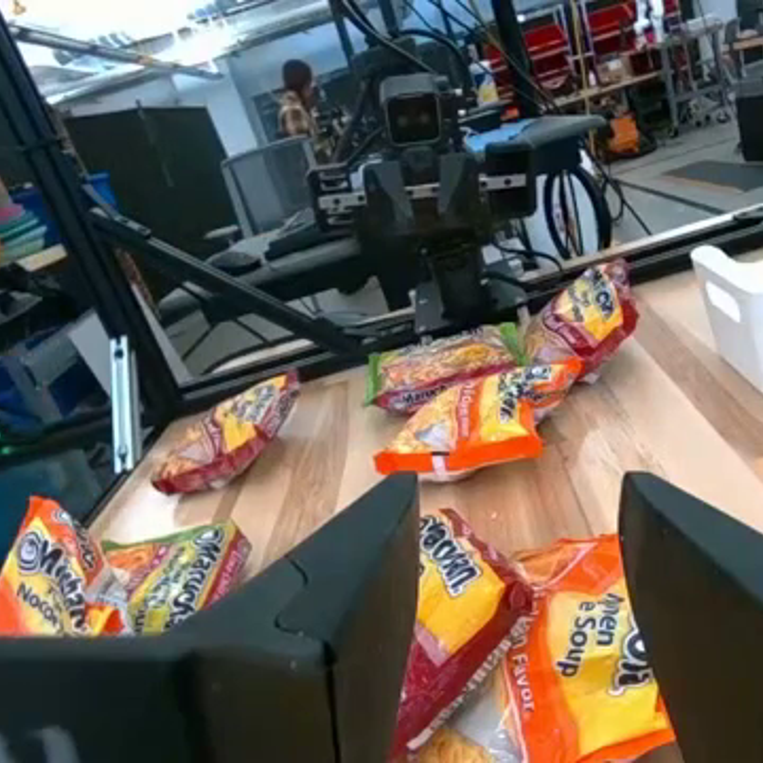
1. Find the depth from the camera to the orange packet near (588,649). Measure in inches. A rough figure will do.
10
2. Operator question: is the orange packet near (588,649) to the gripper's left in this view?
no
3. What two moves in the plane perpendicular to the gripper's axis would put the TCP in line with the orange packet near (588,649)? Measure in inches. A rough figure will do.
1 right, 5 down
